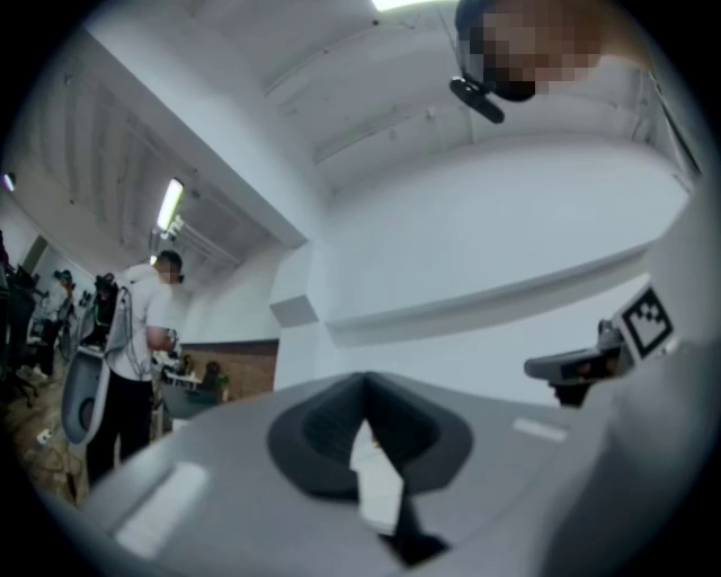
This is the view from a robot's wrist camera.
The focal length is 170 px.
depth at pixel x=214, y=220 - 207.1 centimeters
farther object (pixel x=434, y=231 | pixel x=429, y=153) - Pixel x=429, y=153
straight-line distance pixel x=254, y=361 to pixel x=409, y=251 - 184.2 centimeters
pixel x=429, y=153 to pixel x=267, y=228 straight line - 180.3 centimeters
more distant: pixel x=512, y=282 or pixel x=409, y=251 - Pixel x=409, y=251
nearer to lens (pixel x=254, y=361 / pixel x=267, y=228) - Pixel x=267, y=228
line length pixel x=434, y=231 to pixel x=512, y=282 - 55.2 centimeters
